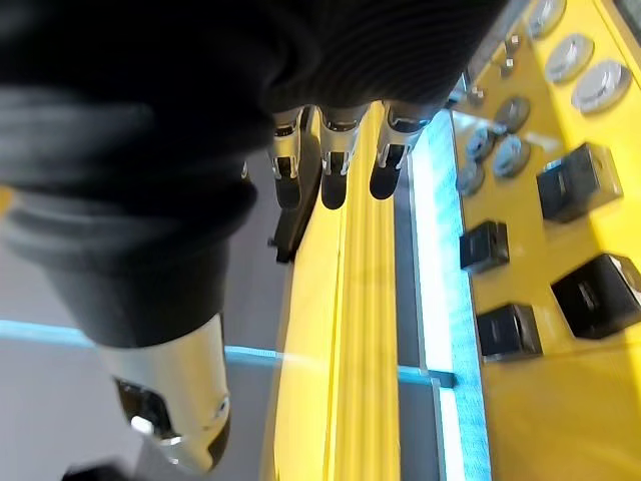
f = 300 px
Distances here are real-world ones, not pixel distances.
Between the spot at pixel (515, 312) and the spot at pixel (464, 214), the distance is 33.4 cm.
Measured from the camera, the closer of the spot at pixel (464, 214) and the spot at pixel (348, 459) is the spot at pixel (348, 459).
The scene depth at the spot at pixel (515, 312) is 58.2 cm.
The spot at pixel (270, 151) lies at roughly 13.0 cm from the camera.
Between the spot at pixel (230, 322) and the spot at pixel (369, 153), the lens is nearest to the spot at pixel (369, 153).
